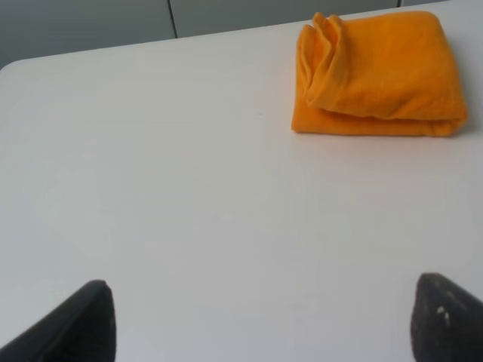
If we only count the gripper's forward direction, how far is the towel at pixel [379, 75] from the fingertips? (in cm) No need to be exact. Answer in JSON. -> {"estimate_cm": 37}
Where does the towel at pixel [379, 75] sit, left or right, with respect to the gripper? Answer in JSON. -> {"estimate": "right"}
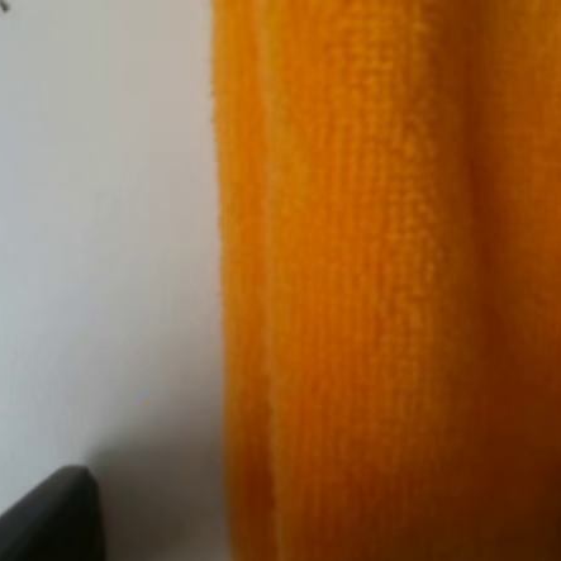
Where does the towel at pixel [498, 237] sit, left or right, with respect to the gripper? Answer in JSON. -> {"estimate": "right"}
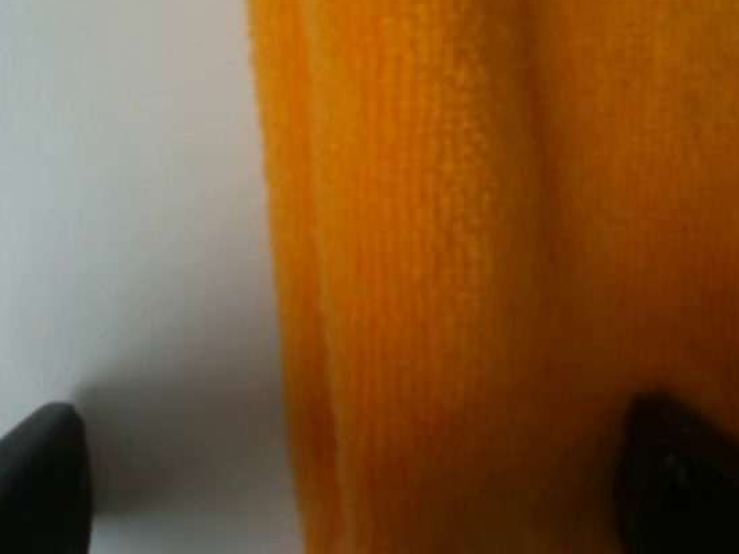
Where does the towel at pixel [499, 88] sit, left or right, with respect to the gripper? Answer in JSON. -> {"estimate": "right"}
